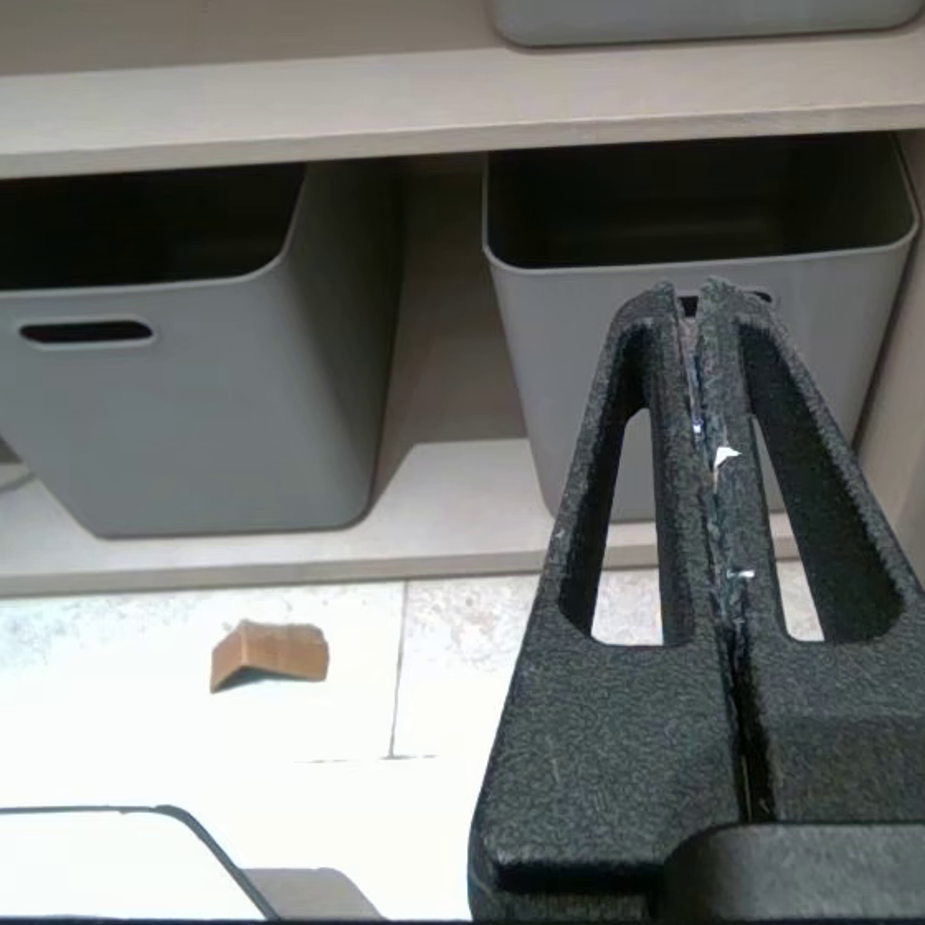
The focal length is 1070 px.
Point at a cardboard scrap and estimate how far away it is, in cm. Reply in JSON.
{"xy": [263, 651], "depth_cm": 81.4}
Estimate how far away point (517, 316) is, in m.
0.648
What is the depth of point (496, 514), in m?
0.854
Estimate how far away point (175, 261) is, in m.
0.907
